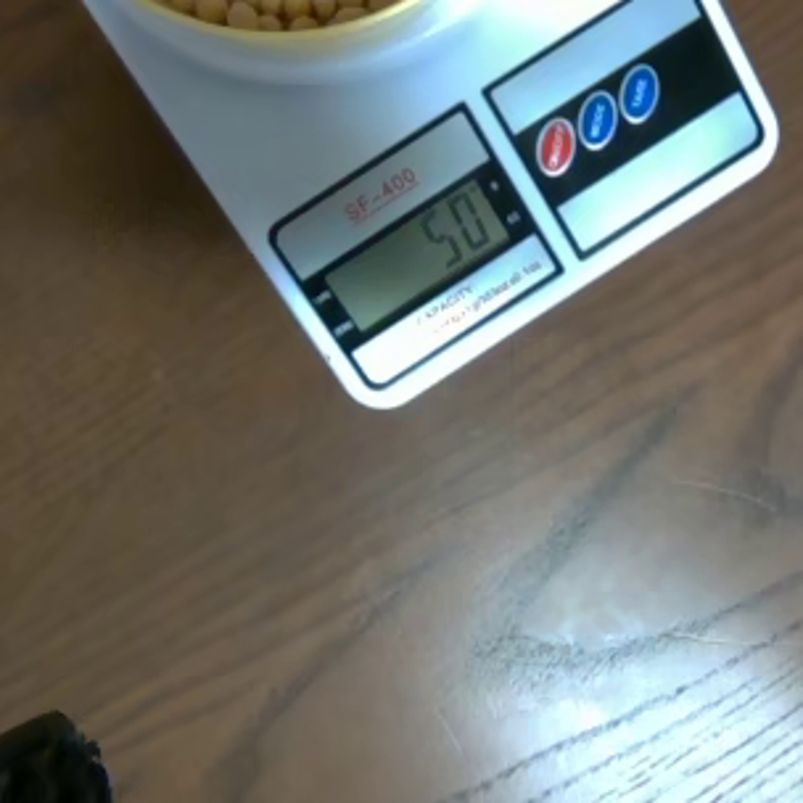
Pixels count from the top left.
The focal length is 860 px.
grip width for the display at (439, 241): 1.9 centimetres
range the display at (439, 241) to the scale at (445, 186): 1.5 centimetres
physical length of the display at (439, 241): 5.1 centimetres
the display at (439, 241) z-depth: 24.7 centimetres
